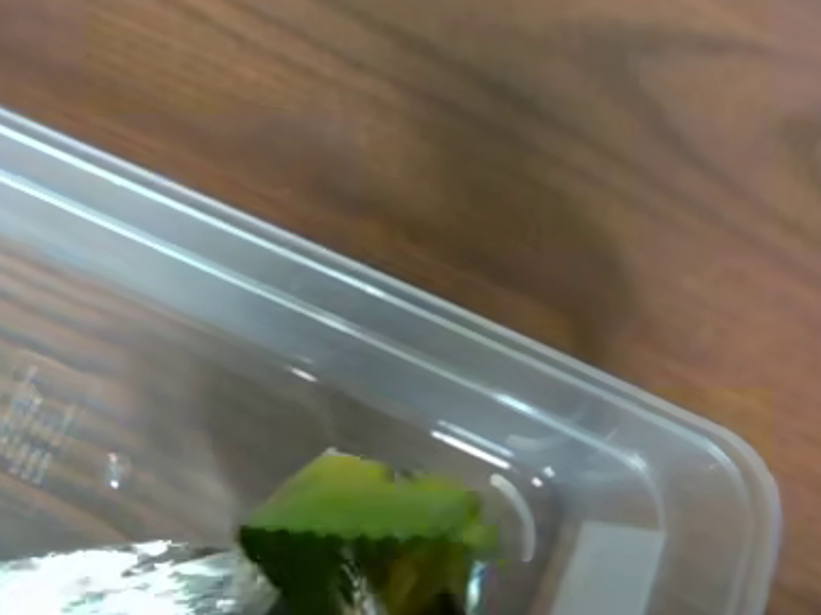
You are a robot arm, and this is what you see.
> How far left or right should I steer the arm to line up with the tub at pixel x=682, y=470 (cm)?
right: 7.6
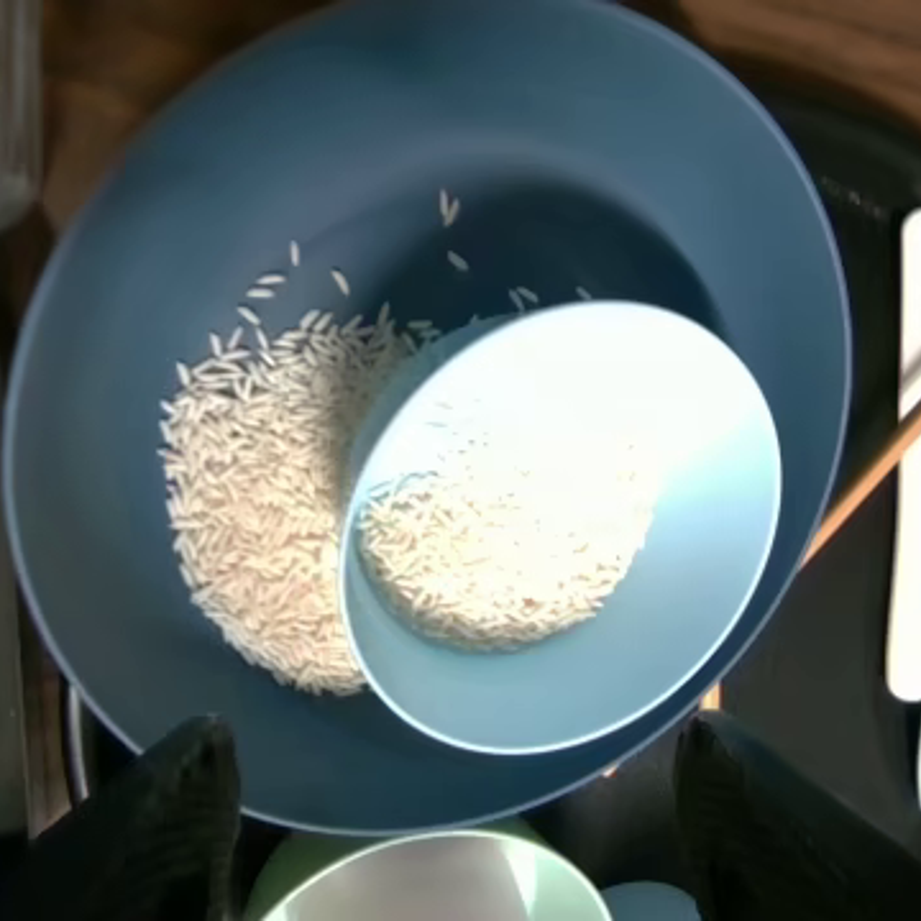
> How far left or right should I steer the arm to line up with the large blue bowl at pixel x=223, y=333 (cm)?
left: 5.8
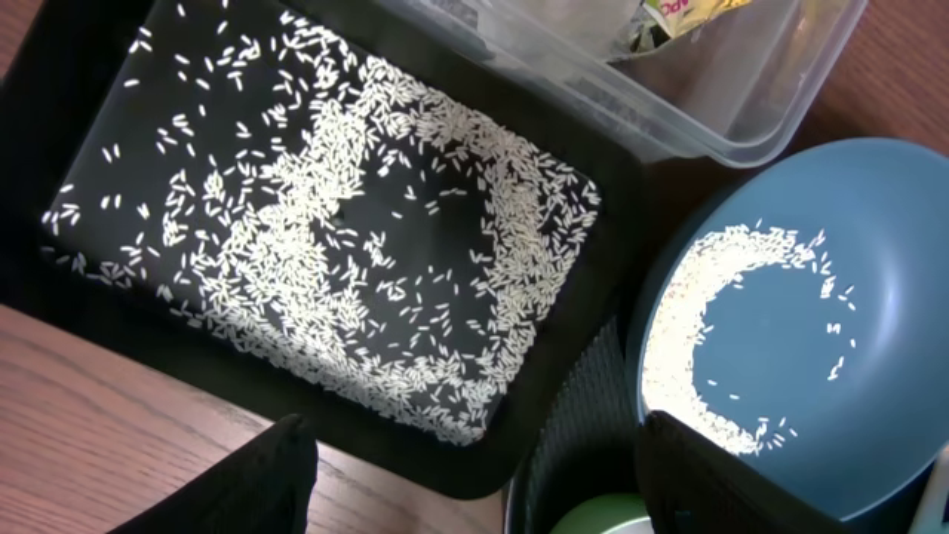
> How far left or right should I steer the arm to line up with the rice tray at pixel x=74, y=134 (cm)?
left: 19.5
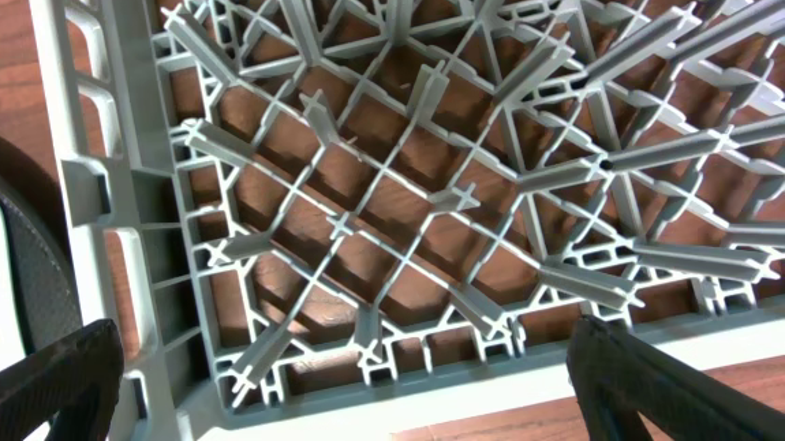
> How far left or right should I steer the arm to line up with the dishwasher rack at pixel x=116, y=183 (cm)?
left: 11.0
